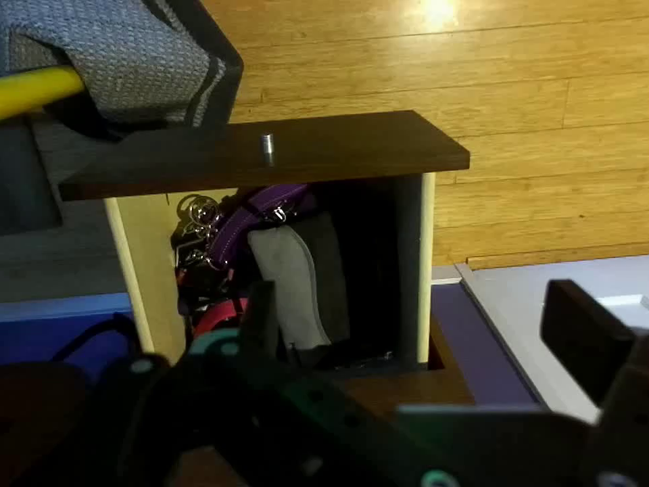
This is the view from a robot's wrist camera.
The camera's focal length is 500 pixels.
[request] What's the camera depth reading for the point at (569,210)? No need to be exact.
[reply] ~60 inches
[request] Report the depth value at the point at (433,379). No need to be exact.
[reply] ~20 inches
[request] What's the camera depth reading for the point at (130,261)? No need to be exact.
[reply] ~19 inches
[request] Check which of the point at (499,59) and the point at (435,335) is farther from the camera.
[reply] the point at (499,59)
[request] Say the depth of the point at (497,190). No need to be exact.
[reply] ~58 inches
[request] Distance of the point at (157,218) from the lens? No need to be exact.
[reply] ~22 inches
